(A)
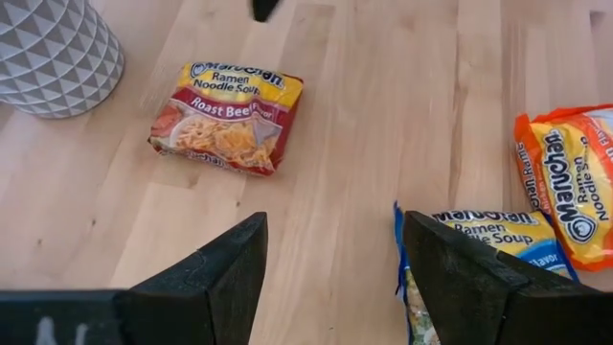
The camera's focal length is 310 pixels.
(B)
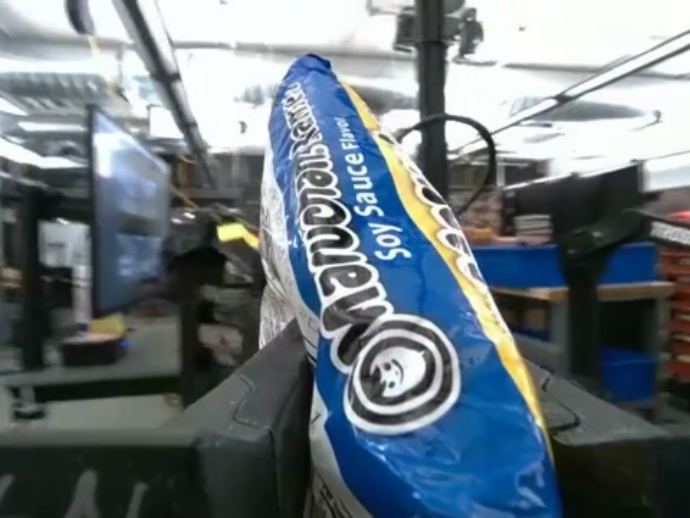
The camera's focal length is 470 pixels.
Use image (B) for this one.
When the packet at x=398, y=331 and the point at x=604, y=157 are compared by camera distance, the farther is the point at x=604, y=157.
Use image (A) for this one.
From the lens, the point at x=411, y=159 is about 29.6 cm away.
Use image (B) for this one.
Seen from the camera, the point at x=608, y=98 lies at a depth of 431.3 cm.
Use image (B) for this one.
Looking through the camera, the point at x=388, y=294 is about 7.0 cm away.
